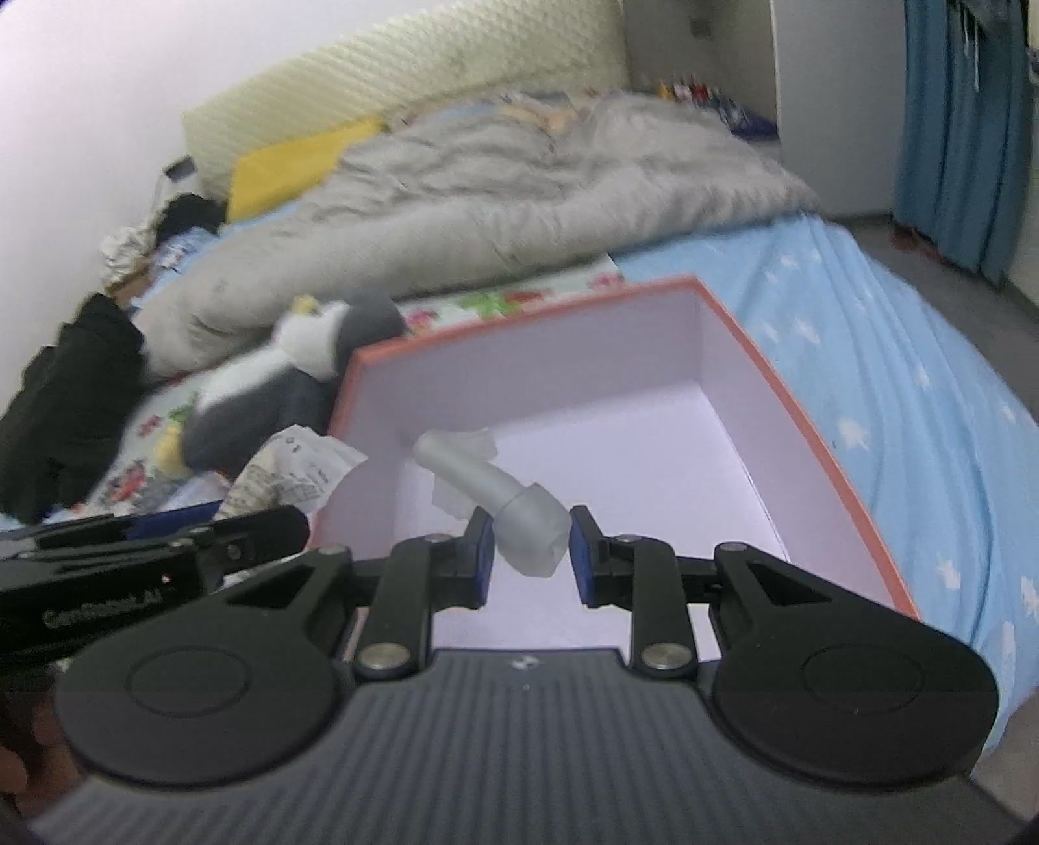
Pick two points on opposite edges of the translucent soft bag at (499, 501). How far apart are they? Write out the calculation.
Real size ≈ 6.0 cm
Edges: (423, 434), (563, 558)
Apparent size = √((563 − 423)² + (558 − 434)²) = 187 px
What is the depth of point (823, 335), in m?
0.470
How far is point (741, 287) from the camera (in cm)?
55.7
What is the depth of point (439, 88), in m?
1.522
